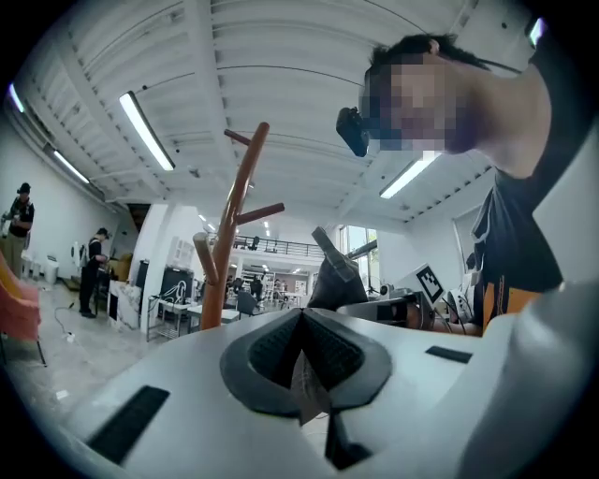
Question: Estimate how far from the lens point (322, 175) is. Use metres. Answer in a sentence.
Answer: It's about 2.11m away.

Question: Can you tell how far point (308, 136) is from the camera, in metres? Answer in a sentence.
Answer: It's roughly 1.49m from the lens.

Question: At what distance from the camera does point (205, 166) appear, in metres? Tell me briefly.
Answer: Close to 1.90m.

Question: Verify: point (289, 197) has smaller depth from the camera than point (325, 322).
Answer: nope

